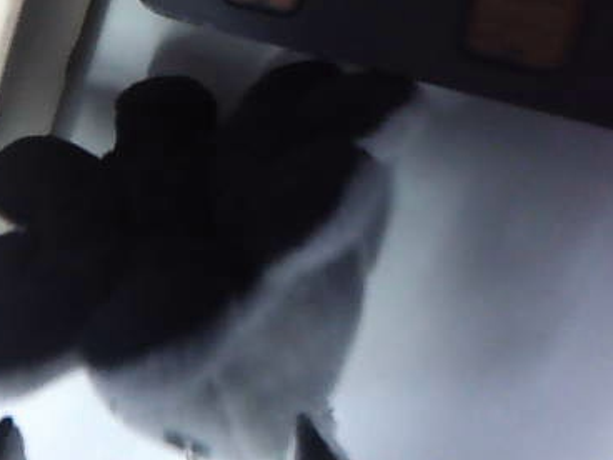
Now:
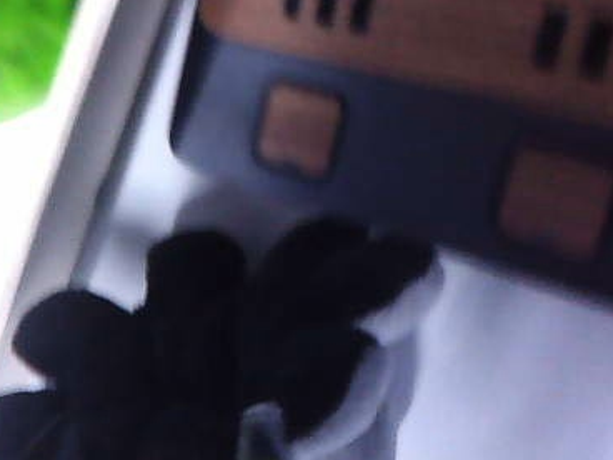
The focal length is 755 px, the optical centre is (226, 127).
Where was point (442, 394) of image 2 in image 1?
[412, 242]
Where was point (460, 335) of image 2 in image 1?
[430, 183]
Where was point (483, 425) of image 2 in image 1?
[452, 269]
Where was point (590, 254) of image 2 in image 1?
[557, 61]
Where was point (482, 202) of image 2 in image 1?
[450, 19]
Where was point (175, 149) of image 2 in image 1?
out of view
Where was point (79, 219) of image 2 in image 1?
[49, 85]
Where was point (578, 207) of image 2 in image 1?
[546, 15]
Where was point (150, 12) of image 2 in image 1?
out of view
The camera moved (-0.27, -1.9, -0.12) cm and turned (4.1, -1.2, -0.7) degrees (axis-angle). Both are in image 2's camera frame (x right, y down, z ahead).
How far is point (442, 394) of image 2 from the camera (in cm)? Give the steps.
In image 1: (412, 242)
Lens distortion: small
With the camera's turn undone = (412, 242) rotated by (-4.1, 1.2, 0.7) degrees = (430, 301)
Disparity in y = 301 - 394 = -93 px
Pixels from centre = 301 - 127 = 174 px
Depth = (focal length * move down - pixels from centre * move ahead) / disparity = (755 * (-1.9) - 174 * (-0.12)) / (-93) = (-1434.5 - (-20.88)) / (-93) = -1413.62 / (-93) = 15.2 cm
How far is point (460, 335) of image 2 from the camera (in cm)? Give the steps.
In image 1: (430, 183)
Lens distortion: small
With the camera's turn undone = (430, 183) rotated by (-4.1, 1.2, 0.7) degrees = (448, 241)
Disparity in y = 241 - 335 = -94 px
Pixels from centre = 241 - 127 = 114 px
Depth = (focal length * move down - pixels from centre * move ahead) / disparity = (755 * (-1.9) - 114 * (-0.12)) / (-94) = (-1434.5 - (-13.68)) / (-94) = -1420.82 / (-94) = 15.1 cm
